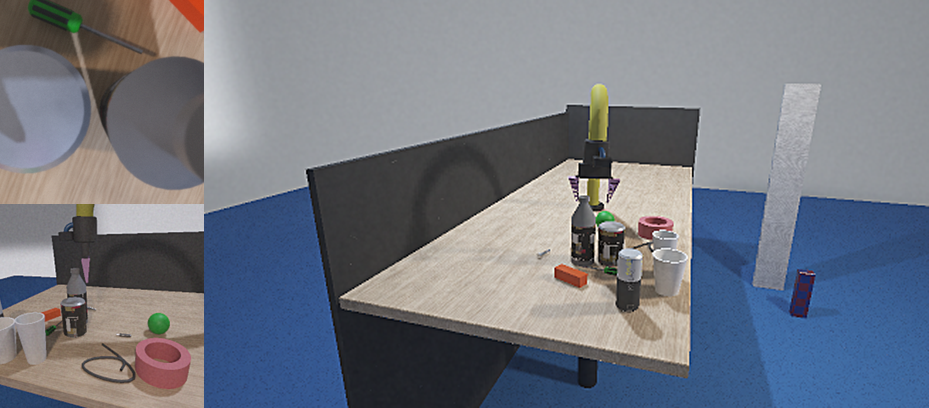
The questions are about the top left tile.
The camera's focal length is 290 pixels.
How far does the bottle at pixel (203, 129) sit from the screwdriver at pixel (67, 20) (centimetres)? 19.7
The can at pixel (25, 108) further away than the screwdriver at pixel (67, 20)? no
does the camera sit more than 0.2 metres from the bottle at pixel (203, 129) no
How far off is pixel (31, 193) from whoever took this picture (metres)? 0.276
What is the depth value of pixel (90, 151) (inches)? 10.9
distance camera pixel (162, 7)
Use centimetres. 27.8
